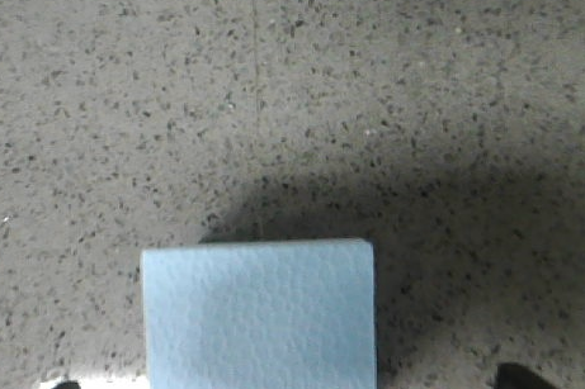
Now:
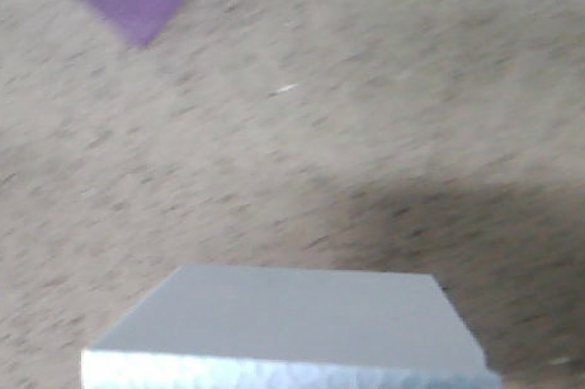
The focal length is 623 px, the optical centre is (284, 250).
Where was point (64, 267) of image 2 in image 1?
out of view
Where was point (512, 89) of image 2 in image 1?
[46, 11]
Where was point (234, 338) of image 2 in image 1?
moved
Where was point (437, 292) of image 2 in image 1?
moved
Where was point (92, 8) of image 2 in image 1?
out of view
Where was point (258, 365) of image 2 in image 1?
moved
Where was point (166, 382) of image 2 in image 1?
moved
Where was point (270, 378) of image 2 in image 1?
moved
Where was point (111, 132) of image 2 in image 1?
out of view
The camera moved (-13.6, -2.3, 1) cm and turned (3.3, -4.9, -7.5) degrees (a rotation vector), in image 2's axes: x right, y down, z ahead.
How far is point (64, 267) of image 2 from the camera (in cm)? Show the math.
Match in image 1: out of view, so can't triangulate
Depth ≈ 25.4 cm
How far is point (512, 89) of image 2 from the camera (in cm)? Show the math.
Match in image 1: (46, 11)
Lens distortion: small
Corrected for the turn = (46, 11) rotated by (-3.3, 4.9, 7.5) degrees = (138, 33)
Shift in x = 138 - 512 = -374 px
Pixels from centre = 138 - 284 = -146 px
Depth = (focal length · move right - pixels from centre · move ahead) / shift = (623 · (-13.6) - (-146) · 1) / (-374) = (-8472.8 - (-146)) / (-374) = -8326.8 / (-374) = 22.3 cm
